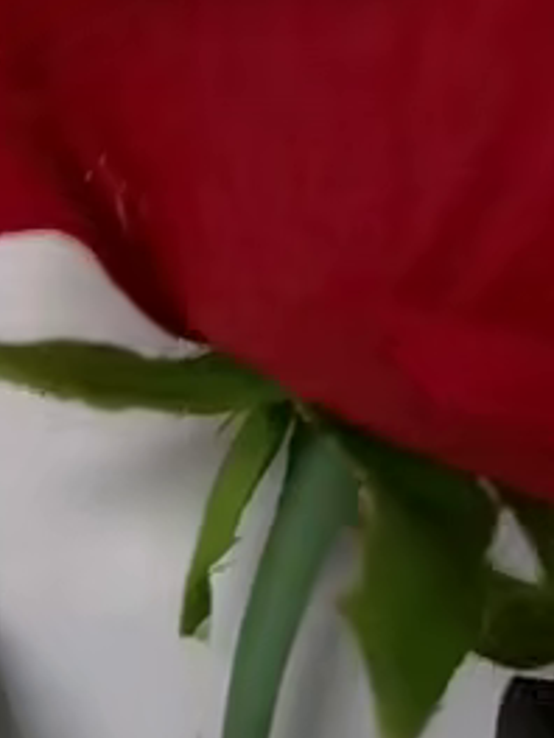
the point at (552,655) range from camera	12.8 cm
distance camera to the point at (135,339)	12.7 cm
distance the point at (82,490) to the point at (96,524)	0.4 cm
straight-line distance the point at (127,557) to the point at (135,339)	2.4 cm
the point at (82,490) depth value	12.6 cm
the point at (96,524) depth estimate	12.6 cm
